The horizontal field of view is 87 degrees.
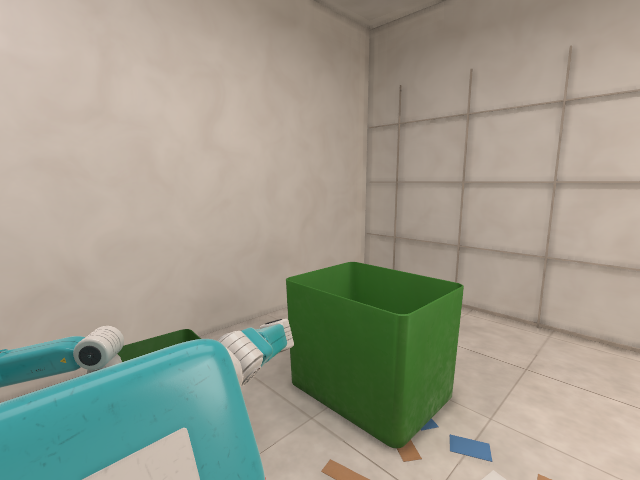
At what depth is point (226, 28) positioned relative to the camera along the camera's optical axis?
230.1 cm

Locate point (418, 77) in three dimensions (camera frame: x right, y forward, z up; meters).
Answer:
(0.894, 3.042, 1.474)

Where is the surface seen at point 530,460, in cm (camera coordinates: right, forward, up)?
(84.8, 135.1, -88.8)

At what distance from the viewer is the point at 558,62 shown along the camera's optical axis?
2.317 meters

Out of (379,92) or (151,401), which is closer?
(151,401)

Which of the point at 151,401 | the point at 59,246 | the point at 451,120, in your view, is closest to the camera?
the point at 151,401

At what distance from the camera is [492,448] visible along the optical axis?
1412mm

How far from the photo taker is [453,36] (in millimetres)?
2785

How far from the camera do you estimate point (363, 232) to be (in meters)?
3.670

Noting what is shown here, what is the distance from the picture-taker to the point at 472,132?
2.770 metres

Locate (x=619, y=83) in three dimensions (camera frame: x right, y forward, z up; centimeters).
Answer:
(188.8, 211.4, 98.7)

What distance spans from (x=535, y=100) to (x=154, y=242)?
111.51 inches

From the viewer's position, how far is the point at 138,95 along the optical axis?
197.4cm

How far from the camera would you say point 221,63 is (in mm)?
2306

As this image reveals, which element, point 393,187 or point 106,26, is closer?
point 106,26

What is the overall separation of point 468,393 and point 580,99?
2.064m

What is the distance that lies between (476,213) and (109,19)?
2836 mm

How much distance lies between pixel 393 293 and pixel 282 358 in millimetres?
818

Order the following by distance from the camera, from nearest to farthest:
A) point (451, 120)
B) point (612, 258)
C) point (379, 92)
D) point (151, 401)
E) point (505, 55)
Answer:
point (151, 401) → point (612, 258) → point (505, 55) → point (451, 120) → point (379, 92)

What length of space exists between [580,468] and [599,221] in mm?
1642

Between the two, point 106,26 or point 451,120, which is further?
point 451,120

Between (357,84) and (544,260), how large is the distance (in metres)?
2.283

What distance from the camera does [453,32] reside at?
109.51 inches
